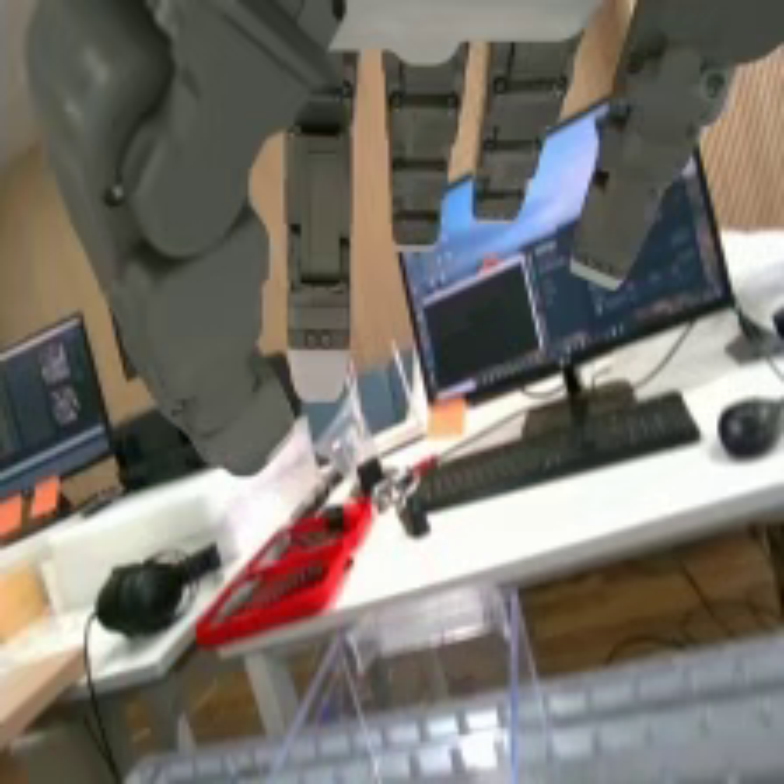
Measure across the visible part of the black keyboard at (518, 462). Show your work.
Real span ≈ 41.7 cm
Endpoints: (420, 489), (687, 417)
Span in the image = √((687 - 420)² + (489 - 417)²) = 277 px
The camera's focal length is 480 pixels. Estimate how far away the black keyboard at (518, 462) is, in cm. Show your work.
Distance = focal length × real span / span in the image = 480 × 41.7 / 277 = 72.3 cm
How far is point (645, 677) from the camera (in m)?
0.254
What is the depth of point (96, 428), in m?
1.356
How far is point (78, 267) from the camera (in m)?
3.198
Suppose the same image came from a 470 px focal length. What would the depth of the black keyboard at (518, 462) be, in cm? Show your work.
Distance = focal length × real span / span in the image = 470 × 41.7 / 277 = 70.8 cm
